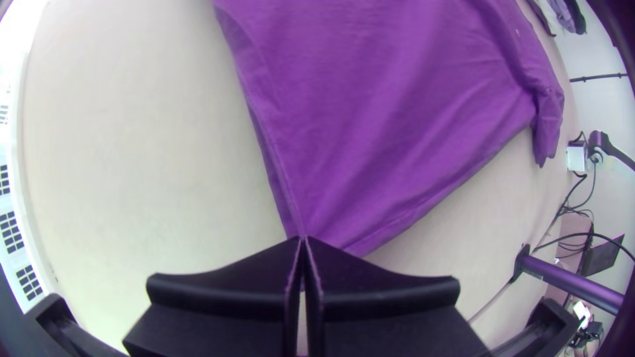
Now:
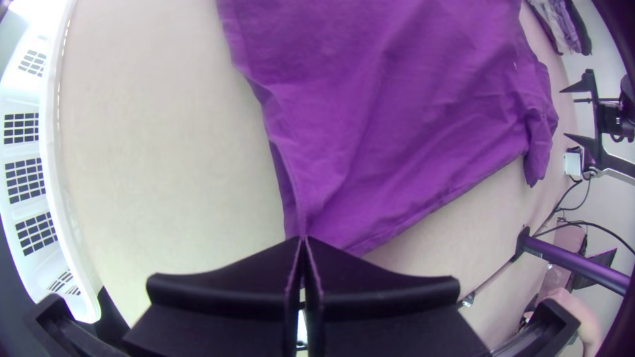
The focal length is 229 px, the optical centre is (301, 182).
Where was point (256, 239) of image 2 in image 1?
hidden
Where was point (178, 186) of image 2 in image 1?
[127, 263]
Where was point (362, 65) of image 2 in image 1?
[291, 111]
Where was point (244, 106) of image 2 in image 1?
[165, 182]
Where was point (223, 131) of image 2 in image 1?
[152, 211]
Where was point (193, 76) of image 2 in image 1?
[116, 152]
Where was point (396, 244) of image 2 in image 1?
hidden
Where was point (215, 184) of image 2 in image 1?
[157, 263]
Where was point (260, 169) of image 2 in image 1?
[194, 248]
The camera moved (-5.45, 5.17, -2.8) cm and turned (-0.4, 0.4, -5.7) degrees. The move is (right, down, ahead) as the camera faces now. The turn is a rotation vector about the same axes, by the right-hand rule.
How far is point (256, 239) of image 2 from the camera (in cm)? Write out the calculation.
Same point in image 1: hidden, so can't triangulate
Estimated depth ≈ 18.9 cm
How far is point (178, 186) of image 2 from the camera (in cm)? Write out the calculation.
Same point in image 1: (127, 263)
Lens distortion: too large to triangulate
Estimated depth ≈ 17.6 cm
